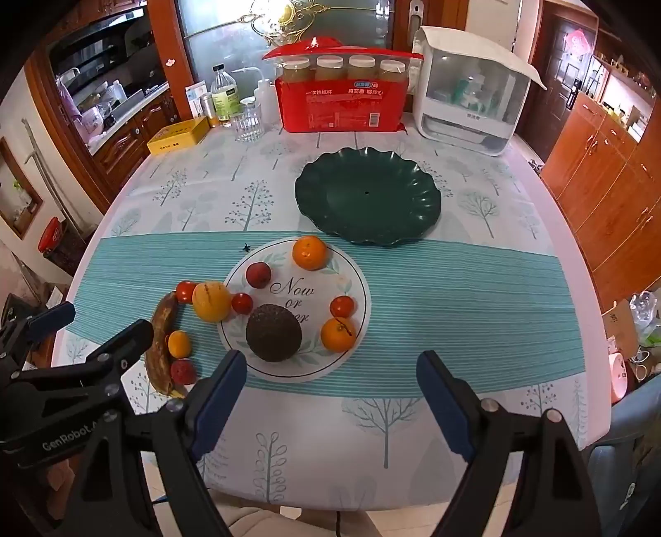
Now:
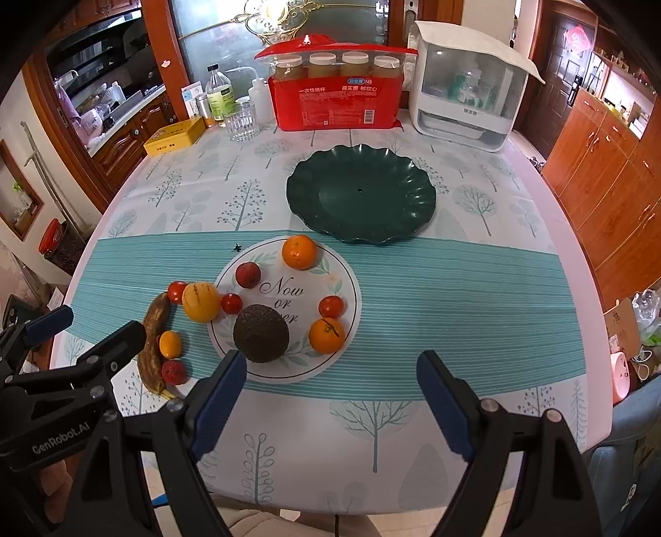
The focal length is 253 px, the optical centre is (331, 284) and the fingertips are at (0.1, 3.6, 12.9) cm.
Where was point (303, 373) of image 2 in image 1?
[315, 372]
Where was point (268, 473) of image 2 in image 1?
[280, 472]
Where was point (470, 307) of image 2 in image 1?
[474, 306]
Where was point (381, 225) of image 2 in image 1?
[387, 227]
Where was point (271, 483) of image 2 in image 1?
[284, 481]
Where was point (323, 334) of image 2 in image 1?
[335, 333]
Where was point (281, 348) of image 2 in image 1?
[293, 347]
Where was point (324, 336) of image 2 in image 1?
[335, 335]
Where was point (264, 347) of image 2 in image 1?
[277, 346]
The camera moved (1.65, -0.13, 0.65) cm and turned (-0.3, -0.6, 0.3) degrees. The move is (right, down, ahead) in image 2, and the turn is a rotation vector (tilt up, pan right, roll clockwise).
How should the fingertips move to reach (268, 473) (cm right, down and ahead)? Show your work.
In image 1: (280, 472)
Lens distortion: too large to triangulate
Depth by eye ≈ 21.6 cm
Right of the camera ≈ -7.0 cm
Down from the camera ≈ 21.0 cm
Offset = (right, down, depth) − fingertips = (-7.0, 21.0, 21.6) − (0.1, 3.6, 12.9) = (-7.1, 17.4, 8.7) cm
Between the fingers? no
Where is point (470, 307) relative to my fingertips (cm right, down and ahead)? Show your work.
In image 1: (474, 306)
Lens distortion: too large to triangulate
Depth by eye ≈ 30.2 cm
Right of the camera ≈ 18.6 cm
Down from the camera ≈ 3.1 cm
Offset = (right, down, depth) − fingertips = (18.6, 3.1, 30.2) − (0.1, 3.6, 12.9) = (18.5, -0.5, 17.3) cm
Between the fingers? no
